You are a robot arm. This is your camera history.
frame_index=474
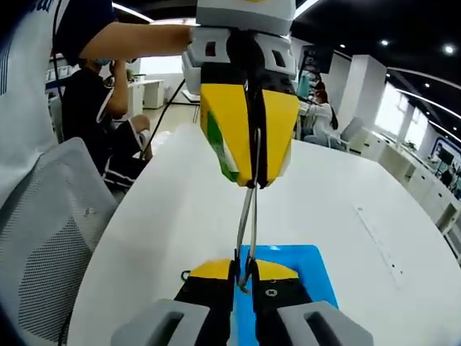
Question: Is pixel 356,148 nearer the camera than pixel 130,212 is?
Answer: nope

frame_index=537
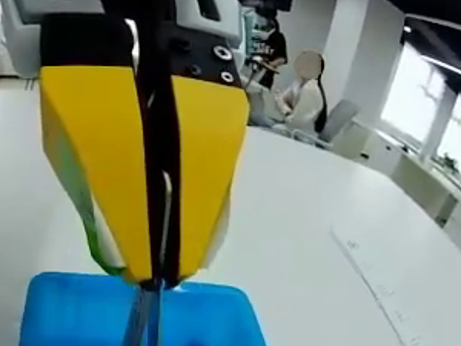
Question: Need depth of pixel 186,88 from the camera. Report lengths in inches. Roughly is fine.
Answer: approx. 3 in

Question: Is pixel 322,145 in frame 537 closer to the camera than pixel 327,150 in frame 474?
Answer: nope

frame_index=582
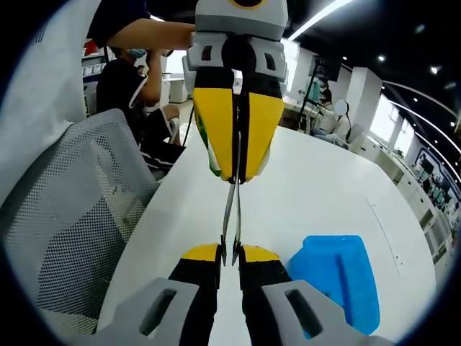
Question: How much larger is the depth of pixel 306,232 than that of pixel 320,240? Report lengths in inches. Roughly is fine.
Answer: approx. 3 in

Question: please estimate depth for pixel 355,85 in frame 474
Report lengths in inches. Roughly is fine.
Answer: approx. 113 in

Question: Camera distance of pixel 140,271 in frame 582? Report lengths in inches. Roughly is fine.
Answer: approx. 5 in

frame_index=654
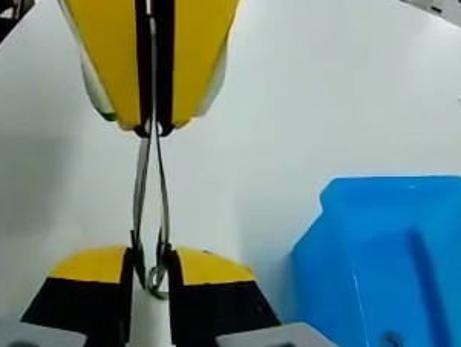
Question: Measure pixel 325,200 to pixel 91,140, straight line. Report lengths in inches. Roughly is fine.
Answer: approx. 6 in

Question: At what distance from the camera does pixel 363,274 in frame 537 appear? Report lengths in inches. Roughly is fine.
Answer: approx. 15 in

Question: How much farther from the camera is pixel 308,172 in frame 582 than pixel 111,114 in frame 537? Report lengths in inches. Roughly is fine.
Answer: 13 in

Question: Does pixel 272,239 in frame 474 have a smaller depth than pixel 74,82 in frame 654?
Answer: nope

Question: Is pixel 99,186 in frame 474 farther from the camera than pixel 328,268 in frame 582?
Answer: yep

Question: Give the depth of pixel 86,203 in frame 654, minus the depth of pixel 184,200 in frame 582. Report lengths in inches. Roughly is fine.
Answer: -3 in

